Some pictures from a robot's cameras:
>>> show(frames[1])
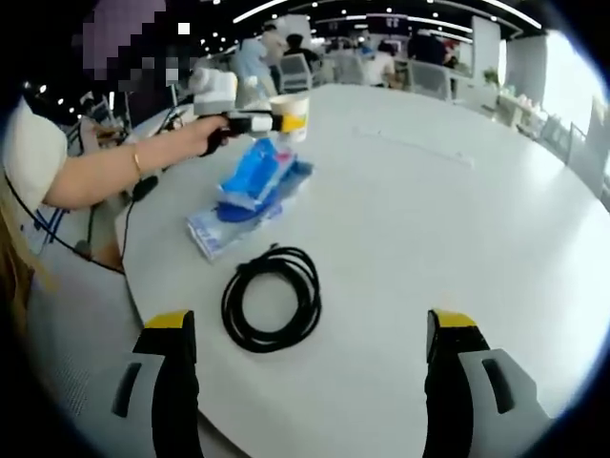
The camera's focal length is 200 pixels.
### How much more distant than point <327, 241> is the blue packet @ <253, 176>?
Around 5.8 cm.

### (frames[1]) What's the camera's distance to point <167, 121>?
Around 44.9 cm.

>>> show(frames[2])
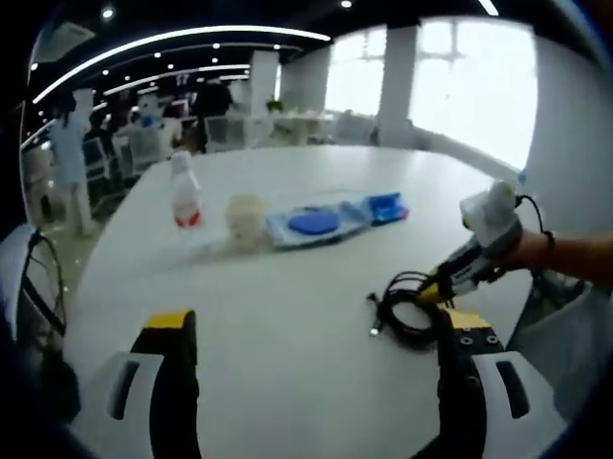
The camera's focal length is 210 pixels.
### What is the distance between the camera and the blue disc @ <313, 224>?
Around 41.7 cm.

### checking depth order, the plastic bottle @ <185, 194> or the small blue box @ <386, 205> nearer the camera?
The plastic bottle.

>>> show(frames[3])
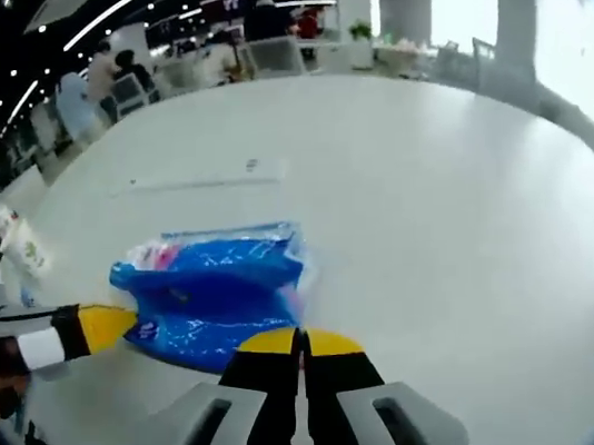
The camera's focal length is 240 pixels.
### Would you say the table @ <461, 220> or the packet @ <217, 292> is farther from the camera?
The table.

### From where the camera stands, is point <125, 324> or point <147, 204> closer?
Point <125, 324>.

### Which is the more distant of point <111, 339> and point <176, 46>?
Point <176, 46>.

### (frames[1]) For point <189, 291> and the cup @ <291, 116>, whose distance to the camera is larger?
The cup @ <291, 116>.

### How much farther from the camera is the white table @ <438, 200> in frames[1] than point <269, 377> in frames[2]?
7.8 cm.

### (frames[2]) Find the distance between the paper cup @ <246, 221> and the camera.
Around 31.7 cm.

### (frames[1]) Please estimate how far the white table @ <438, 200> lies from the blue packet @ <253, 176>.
Around 29.0 cm.

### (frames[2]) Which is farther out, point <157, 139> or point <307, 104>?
Point <307, 104>.

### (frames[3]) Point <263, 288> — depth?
Around 13.1 cm.

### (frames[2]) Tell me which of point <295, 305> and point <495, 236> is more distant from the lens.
Point <295, 305>.

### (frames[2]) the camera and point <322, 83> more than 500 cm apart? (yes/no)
No.

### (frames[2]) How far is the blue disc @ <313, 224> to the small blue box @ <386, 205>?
Around 20.4 cm.

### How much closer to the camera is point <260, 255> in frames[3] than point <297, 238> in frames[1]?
12.3 cm.

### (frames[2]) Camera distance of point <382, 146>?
Around 138.6 cm.

